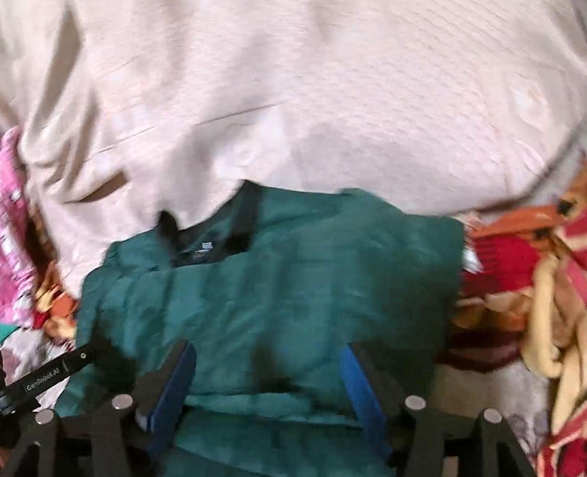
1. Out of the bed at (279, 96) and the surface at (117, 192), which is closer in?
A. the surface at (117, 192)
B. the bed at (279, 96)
B
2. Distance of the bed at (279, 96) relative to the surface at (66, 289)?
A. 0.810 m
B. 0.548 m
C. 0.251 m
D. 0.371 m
B
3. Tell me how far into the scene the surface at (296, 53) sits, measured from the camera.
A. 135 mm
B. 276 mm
B
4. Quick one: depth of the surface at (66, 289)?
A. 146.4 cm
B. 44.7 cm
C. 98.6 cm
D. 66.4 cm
B
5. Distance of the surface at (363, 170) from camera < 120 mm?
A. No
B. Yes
A
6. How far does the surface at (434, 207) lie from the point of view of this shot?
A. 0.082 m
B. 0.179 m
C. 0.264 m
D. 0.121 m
C
